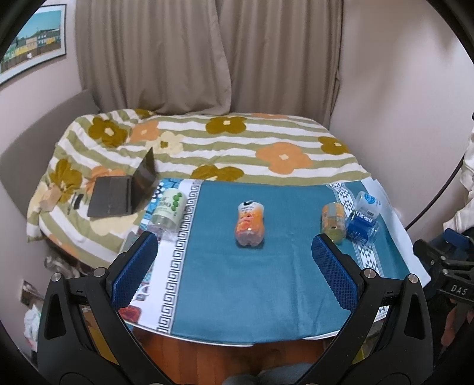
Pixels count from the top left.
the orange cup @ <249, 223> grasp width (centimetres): 5.6
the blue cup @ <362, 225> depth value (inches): 13.2
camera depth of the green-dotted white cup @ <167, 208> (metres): 0.365
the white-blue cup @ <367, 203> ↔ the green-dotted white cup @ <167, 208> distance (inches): 19.4
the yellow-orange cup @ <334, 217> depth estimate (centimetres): 35.6
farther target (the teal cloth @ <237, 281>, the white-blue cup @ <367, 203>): white-blue cup
